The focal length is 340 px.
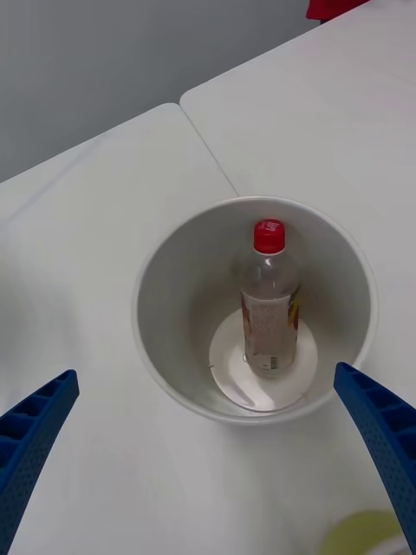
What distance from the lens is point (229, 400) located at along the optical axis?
0.455 meters

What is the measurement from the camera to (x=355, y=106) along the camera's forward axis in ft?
2.255

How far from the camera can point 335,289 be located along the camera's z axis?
0.360 meters

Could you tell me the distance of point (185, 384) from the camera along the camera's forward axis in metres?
0.339

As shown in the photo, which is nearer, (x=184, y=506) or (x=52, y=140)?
(x=184, y=506)

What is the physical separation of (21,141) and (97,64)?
0.279 meters

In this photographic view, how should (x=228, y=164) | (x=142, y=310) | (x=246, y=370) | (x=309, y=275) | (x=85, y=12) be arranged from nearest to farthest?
(x=142, y=310), (x=309, y=275), (x=246, y=370), (x=228, y=164), (x=85, y=12)

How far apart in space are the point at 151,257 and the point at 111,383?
26.3 centimetres

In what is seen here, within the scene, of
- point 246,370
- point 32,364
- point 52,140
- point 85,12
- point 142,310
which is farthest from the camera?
point 52,140

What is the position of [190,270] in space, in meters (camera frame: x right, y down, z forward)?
(-0.016, -0.011, 0.386)

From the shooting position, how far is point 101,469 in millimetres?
454

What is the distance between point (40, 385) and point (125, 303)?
0.180 metres

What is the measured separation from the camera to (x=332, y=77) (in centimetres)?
74.8

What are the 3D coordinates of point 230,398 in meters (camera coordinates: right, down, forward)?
(0.035, 0.160, 0.459)

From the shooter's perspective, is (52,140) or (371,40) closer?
(371,40)

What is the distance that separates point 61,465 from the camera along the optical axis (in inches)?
18.25

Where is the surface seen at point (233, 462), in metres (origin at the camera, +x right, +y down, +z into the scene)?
(0.037, 0.233, 0.432)

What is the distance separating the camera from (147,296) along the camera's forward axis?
33.1cm

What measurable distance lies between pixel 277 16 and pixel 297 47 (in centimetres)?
23.2

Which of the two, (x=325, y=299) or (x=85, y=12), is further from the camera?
(x=85, y=12)

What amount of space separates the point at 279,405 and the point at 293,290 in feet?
0.562

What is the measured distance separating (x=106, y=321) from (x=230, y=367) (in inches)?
8.65

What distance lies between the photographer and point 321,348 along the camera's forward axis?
17.84 inches
